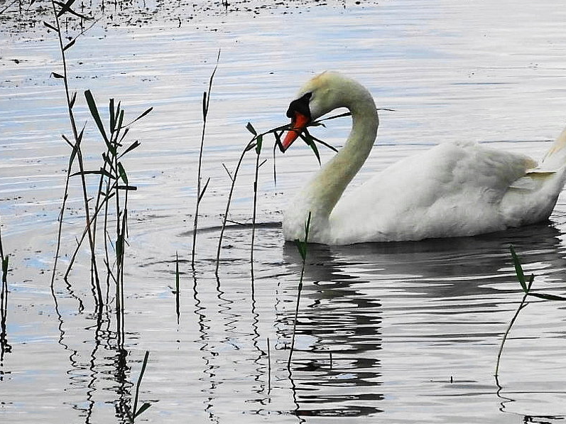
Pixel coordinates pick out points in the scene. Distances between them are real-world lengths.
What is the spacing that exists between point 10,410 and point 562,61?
18.0 meters

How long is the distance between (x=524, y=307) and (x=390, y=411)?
3.11 meters

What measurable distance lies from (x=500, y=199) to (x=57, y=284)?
12.3 ft

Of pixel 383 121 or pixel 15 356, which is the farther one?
pixel 383 121

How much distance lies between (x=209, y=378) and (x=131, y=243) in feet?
18.5

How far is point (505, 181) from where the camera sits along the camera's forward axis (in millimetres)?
17948

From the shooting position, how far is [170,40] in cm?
3219

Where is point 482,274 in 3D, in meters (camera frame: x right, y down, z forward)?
(1.11, 0.35, 15.43)

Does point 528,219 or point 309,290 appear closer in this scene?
point 309,290

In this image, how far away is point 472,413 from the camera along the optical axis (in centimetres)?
1048

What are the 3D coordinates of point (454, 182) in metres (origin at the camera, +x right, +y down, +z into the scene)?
(1.07, -0.18, 17.31)

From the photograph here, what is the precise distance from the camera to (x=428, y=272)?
15.6m

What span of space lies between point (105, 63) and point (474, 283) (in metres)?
15.3

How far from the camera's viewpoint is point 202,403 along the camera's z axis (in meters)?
11.0

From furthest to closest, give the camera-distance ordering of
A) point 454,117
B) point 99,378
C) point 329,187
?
point 454,117 > point 329,187 > point 99,378

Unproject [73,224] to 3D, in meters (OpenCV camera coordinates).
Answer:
(-1.37, 0.08, 18.21)

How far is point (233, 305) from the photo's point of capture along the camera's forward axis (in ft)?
46.6

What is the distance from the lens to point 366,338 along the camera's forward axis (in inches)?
504

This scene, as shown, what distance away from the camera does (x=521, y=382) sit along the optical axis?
36.7ft

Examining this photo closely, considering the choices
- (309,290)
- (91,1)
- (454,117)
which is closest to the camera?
(309,290)

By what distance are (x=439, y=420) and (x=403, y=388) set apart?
33.0 inches

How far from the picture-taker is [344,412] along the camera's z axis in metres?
10.7

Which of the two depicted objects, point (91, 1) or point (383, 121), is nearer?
point (383, 121)
